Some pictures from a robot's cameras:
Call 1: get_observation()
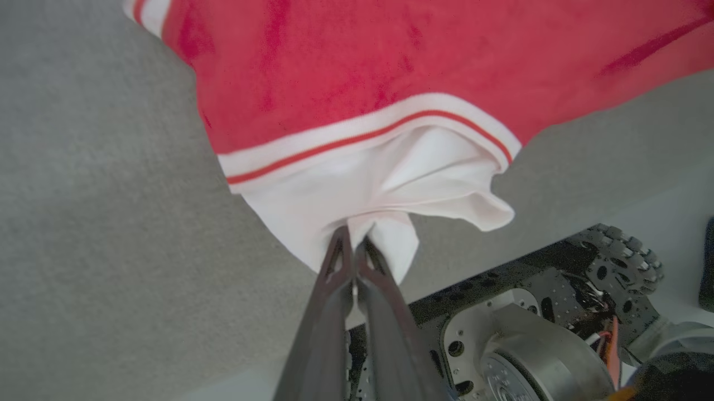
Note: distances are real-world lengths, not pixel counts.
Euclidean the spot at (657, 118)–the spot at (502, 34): 15 centimetres
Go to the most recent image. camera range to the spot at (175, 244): 15 centimetres
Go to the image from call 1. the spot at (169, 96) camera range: 14 centimetres
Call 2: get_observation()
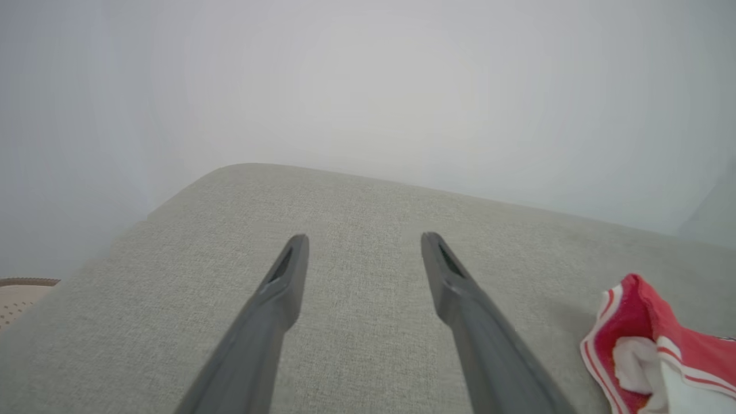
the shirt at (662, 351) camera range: 17 centimetres
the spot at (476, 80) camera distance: 54 centimetres
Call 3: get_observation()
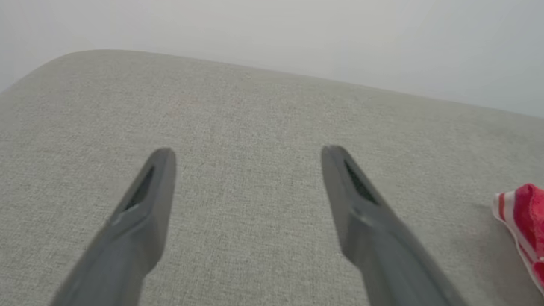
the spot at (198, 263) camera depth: 24 centimetres
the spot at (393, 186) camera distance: 32 centimetres
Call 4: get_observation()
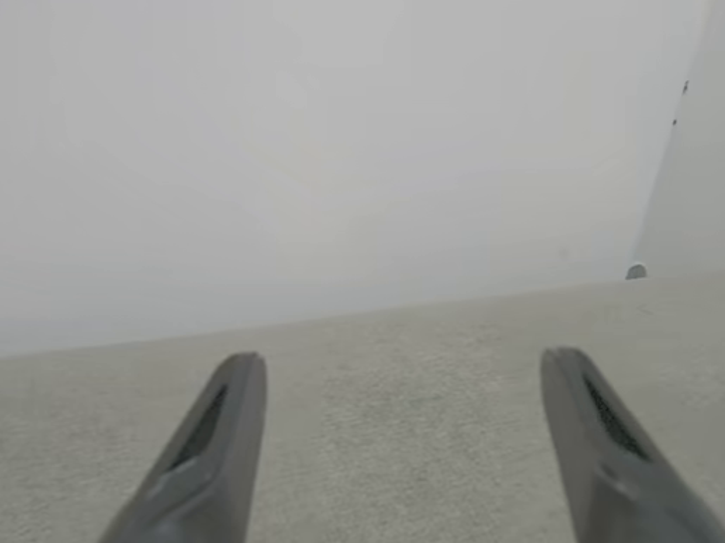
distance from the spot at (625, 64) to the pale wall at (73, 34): 48 centimetres
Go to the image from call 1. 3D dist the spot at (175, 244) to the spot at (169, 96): 8 centimetres
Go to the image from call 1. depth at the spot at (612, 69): 16 centimetres
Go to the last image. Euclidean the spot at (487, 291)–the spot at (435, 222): 11 centimetres
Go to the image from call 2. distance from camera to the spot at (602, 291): 29 centimetres
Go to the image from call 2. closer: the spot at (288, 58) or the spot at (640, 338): The spot at (640, 338)
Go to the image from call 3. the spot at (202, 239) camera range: 25 centimetres
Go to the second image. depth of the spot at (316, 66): 56 centimetres
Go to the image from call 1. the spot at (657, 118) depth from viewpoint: 19 centimetres
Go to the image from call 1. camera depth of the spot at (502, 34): 15 centimetres
